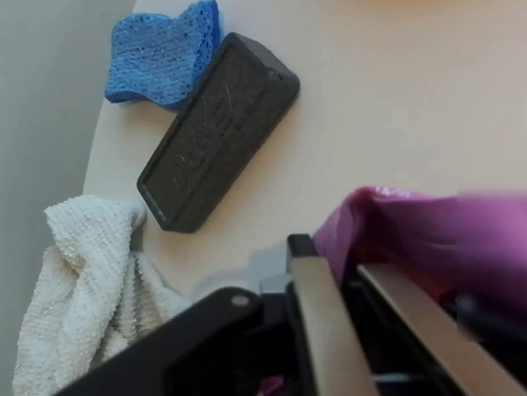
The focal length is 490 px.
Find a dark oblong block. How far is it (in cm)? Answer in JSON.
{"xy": [217, 138], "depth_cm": 28.9}
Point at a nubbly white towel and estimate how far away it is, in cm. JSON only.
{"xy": [75, 304], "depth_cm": 32.2}
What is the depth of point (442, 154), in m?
0.226
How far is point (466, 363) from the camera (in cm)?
8.9
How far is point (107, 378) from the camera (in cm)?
8.9
